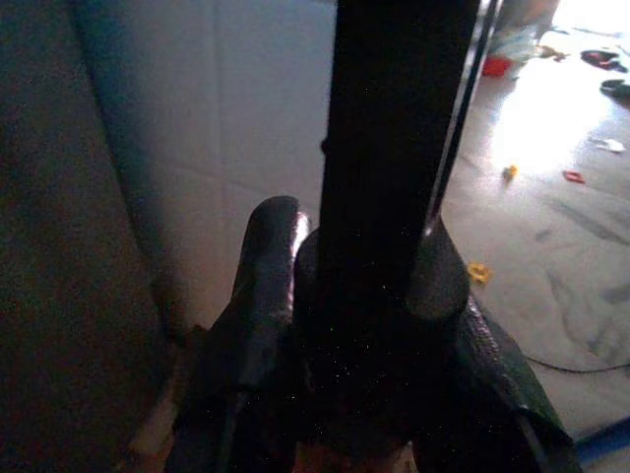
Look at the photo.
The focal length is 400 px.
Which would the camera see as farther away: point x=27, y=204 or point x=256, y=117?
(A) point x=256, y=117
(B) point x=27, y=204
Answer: (A) point x=256, y=117
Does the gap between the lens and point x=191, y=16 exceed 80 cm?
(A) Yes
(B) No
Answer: (B) No
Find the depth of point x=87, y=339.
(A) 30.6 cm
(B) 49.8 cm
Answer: (B) 49.8 cm
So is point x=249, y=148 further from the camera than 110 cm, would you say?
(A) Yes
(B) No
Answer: (B) No
